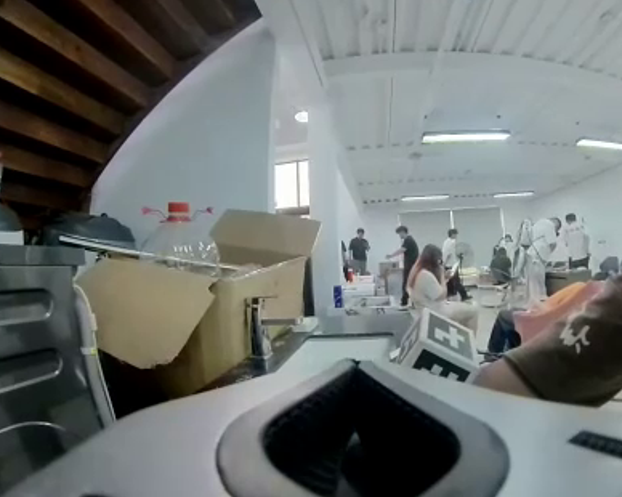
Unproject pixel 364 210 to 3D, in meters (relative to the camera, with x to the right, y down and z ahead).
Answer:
(1.042, -0.745, 4.621)

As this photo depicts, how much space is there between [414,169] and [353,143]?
43.97 inches

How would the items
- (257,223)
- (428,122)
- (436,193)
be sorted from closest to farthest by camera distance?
(257,223) < (428,122) < (436,193)

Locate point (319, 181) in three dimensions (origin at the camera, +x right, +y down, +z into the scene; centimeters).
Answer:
(7.2, -60.3, 215.1)

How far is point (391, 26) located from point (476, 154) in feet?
8.86

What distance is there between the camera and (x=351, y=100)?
7.916 ft

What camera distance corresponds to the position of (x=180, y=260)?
64.3 cm

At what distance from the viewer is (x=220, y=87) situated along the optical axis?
4.816 ft

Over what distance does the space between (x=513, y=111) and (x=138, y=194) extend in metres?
4.02

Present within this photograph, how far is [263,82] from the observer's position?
1385mm

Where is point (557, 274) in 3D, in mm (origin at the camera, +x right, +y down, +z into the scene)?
(3157, 367, 2183)

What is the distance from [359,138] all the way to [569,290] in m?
3.10

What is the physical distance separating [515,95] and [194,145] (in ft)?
10.56

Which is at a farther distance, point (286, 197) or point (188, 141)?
point (286, 197)

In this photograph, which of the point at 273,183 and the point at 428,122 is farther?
the point at 428,122

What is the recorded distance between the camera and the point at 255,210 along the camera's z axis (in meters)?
1.35

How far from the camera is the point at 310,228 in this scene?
122.6 cm

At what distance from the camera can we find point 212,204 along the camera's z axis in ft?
4.67

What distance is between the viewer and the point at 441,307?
202.3cm

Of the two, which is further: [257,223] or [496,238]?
[496,238]

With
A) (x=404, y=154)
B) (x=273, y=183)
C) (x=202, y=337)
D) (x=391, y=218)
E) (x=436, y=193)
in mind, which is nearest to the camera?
(x=202, y=337)

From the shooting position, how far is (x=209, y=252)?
73.9 cm

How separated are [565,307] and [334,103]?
2.89 meters
